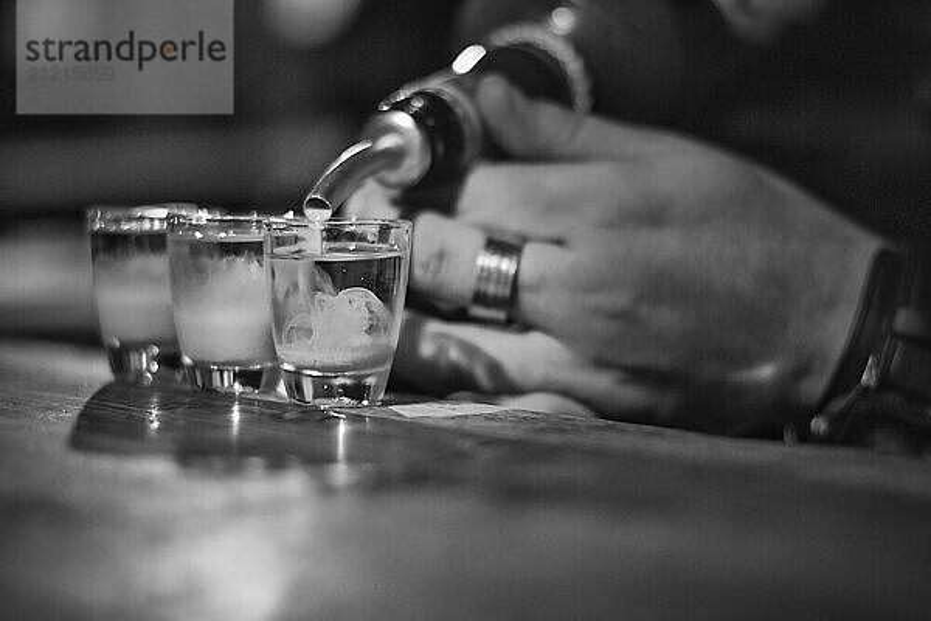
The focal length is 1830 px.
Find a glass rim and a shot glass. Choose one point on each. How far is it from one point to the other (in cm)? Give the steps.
Glass rim: at (346, 222), depth ≈ 52.4 cm
Shot glass: at (337, 306), depth ≈ 51.9 cm
Offset in the image plane ≈ 2.4 cm
Depth offset = 52.4 − 51.9 = 0.5 cm
Distance = √(offset in the image plane² + depth offset²) = √(2.4² + 0.5²) = 2.5 cm
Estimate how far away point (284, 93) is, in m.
0.71
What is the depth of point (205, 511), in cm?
43.1
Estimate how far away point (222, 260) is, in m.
0.54
